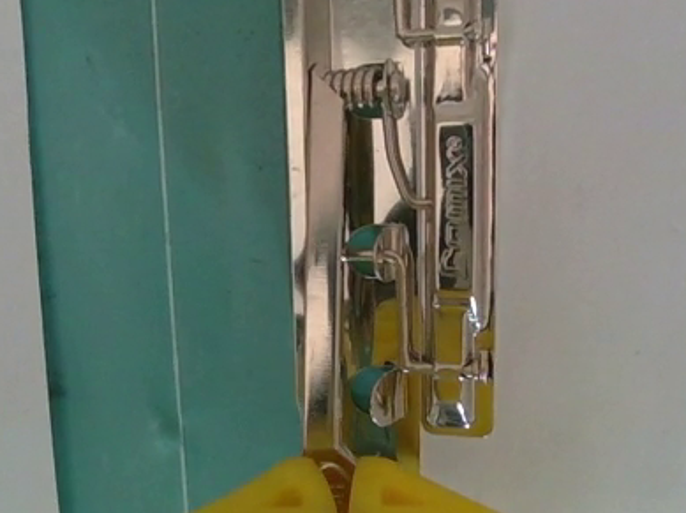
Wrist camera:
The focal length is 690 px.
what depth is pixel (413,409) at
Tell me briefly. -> About 3.8 in from the camera.
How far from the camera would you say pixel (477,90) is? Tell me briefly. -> 3.5 in.
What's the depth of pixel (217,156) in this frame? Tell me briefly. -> It's roughly 4.1 in from the lens.
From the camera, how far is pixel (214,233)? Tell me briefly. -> Roughly 4.1 in.
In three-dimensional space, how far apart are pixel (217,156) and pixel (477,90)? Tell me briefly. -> Close to 1.5 in.
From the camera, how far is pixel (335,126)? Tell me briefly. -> It's about 3.5 in away.
